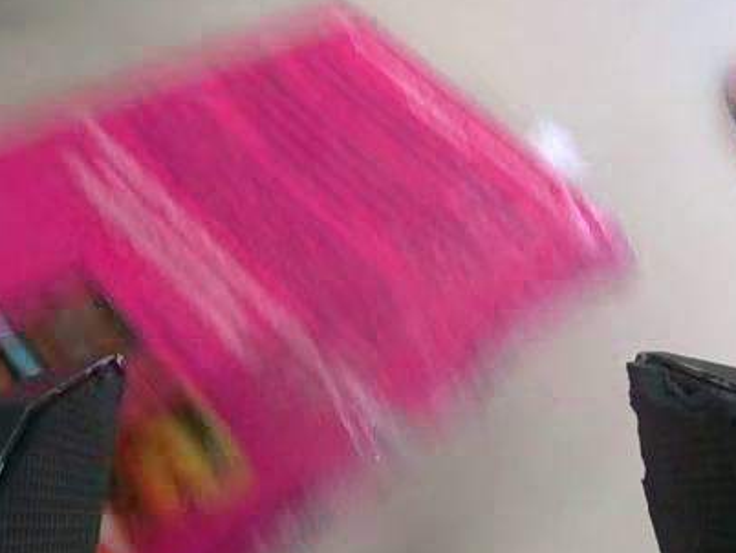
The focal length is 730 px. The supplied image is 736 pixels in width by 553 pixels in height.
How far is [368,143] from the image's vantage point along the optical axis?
0.26 metres

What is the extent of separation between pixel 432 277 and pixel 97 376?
151 millimetres

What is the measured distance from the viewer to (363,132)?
264mm

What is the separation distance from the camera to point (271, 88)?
0.26 meters

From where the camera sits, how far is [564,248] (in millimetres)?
258

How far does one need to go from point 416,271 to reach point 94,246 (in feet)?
0.32

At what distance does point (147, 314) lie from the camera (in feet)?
0.60

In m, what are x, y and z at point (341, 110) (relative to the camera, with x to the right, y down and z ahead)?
(-0.010, -0.061, 0.267)

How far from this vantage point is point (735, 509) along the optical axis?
0.08 meters

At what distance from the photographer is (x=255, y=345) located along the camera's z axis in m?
0.19

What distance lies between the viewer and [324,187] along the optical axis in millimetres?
240

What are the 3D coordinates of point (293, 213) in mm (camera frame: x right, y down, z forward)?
(-24, -20, 228)

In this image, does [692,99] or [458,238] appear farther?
[692,99]

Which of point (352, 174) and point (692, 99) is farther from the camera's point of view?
point (692, 99)

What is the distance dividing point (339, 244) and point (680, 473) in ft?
0.49

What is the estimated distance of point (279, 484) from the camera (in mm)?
169

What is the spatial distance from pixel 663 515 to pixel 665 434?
1.0cm

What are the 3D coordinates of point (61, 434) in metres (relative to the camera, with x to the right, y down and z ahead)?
(-0.034, 0.017, 0.076)

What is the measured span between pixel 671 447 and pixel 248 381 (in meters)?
0.11

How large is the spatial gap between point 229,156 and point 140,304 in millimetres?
69
